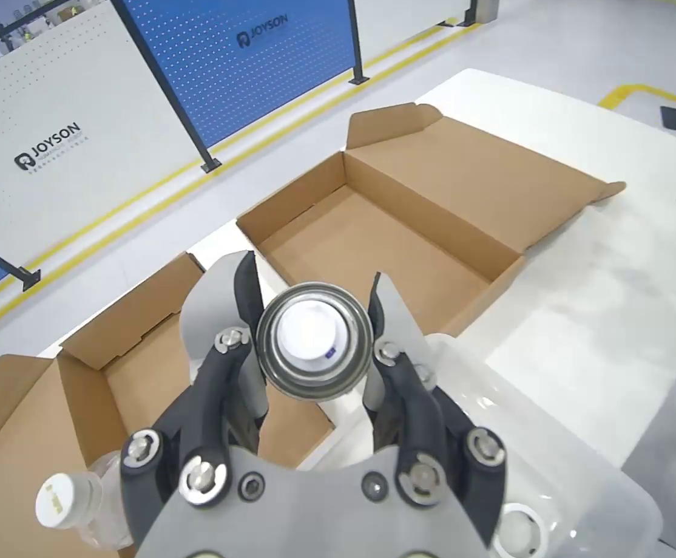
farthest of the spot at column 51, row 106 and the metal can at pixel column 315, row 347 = the spot at column 51, row 106
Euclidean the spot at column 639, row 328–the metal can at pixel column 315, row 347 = 42 cm
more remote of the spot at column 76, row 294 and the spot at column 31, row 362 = the spot at column 76, row 294
